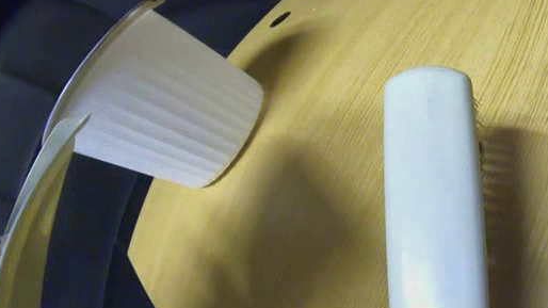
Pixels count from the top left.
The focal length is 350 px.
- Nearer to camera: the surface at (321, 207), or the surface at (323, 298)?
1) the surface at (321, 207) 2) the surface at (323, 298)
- 2)
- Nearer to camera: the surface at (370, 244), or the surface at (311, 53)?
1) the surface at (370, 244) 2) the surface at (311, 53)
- 1)
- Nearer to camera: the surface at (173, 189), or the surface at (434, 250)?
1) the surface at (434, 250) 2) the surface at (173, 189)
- 1)
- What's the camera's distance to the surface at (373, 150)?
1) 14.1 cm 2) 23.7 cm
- 2)
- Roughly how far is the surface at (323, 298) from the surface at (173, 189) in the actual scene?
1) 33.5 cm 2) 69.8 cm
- 1)
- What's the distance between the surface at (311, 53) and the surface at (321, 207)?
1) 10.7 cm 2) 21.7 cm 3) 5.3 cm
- 2)
